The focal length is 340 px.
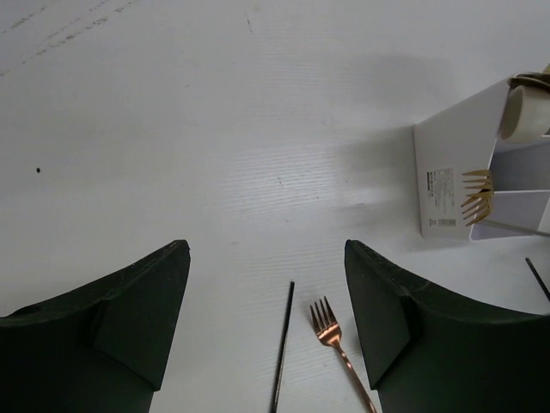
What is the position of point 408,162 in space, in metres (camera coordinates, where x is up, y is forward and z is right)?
(0.059, 0.404, 0.158)

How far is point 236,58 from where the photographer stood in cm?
35.4

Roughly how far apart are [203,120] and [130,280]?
0.270m

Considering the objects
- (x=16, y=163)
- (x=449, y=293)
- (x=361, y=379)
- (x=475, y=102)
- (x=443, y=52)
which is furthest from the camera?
(x=443, y=52)

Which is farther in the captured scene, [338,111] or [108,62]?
[338,111]

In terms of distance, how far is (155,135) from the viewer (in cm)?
32.7

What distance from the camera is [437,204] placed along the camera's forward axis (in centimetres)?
37.2

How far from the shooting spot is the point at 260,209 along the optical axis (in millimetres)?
351

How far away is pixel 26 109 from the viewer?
0.298 meters

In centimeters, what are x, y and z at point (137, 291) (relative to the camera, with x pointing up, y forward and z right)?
(-2.3, 9.7, -4.1)

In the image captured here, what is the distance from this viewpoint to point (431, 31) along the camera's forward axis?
42.5 centimetres

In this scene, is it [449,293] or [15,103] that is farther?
[15,103]

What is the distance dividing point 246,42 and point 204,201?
0.177 meters

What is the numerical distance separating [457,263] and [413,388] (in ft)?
1.277

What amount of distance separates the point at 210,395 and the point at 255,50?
35.6 centimetres

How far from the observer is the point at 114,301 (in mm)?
84

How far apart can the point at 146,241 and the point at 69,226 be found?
0.068m

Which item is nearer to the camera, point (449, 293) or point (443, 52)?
point (449, 293)

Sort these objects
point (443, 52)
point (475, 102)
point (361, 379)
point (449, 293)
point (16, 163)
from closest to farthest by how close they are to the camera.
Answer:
point (449, 293) → point (16, 163) → point (475, 102) → point (361, 379) → point (443, 52)

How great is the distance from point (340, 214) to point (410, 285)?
287mm

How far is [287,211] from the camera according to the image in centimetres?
35.8

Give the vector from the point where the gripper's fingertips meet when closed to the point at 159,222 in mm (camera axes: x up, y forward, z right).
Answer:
(6, 174, -108)

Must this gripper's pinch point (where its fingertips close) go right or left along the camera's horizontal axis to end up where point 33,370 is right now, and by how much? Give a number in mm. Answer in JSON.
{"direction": "left", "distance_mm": 37}

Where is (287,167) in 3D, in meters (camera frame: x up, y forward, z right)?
(0.047, 0.362, 0.011)

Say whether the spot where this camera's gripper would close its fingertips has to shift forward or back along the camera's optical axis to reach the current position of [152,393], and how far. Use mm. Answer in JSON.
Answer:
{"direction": "back", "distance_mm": 41}

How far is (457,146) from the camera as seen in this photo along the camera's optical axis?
33.9 cm

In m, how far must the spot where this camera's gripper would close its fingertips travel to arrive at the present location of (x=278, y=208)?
0.208
